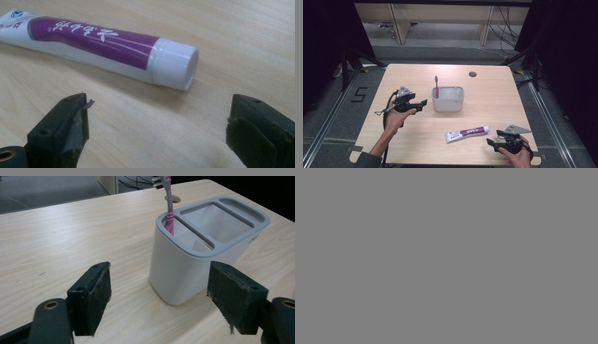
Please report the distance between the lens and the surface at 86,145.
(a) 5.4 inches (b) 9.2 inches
a
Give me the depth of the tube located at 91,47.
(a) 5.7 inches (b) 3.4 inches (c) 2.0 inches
a
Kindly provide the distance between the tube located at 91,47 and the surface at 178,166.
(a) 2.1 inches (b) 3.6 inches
b
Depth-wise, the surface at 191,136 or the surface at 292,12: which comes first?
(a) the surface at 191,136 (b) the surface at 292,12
a
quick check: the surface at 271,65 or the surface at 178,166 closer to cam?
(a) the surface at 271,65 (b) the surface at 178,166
b
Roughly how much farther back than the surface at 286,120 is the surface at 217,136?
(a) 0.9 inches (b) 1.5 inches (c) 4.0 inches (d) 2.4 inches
d
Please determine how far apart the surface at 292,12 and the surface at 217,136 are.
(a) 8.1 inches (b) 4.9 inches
b
